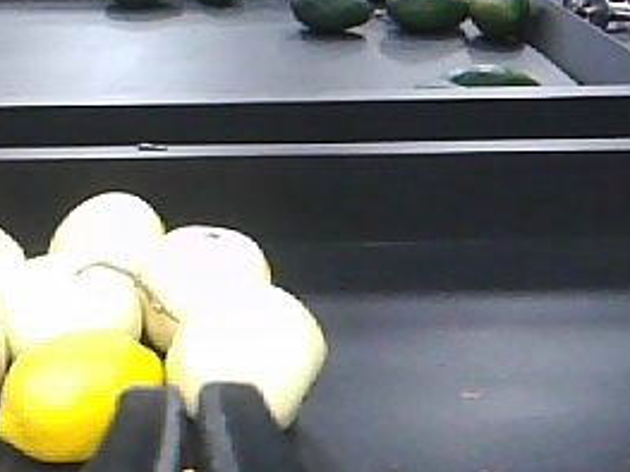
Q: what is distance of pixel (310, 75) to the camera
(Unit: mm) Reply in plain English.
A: The z-distance from the camera to pixel (310, 75) is 1233mm.
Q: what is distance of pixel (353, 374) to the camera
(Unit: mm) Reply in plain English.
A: The z-distance from the camera to pixel (353, 374) is 701mm.
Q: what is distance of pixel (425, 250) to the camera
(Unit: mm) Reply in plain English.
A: The z-distance from the camera to pixel (425, 250) is 862mm.
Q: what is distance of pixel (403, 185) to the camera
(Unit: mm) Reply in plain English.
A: The z-distance from the camera to pixel (403, 185) is 856mm.
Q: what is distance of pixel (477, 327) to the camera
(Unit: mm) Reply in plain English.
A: The z-distance from the camera to pixel (477, 327) is 760mm.
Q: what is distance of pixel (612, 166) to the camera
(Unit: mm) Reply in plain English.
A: The z-distance from the camera to pixel (612, 166) is 863mm.
